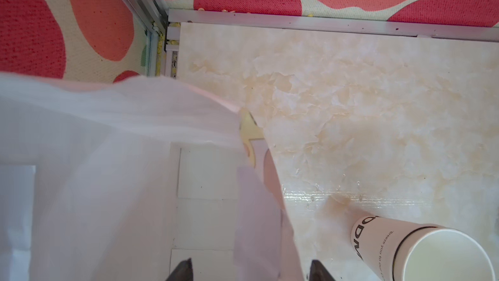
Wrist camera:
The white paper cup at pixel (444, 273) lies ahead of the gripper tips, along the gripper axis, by 0.09 meters.
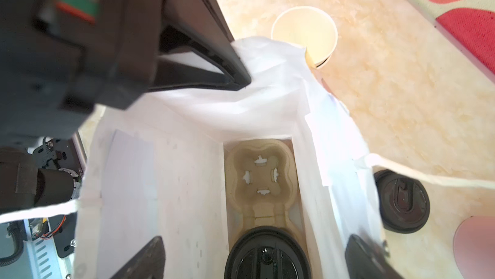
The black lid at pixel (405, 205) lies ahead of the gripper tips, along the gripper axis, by 0.17 meters.
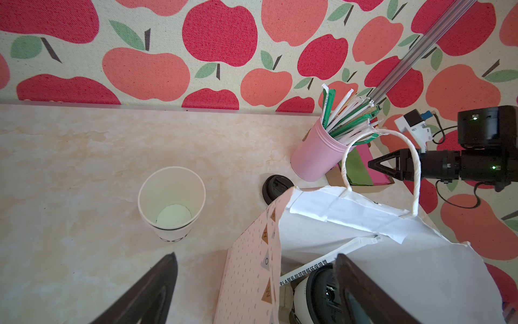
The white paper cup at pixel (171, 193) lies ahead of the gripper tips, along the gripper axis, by 0.20 meters.
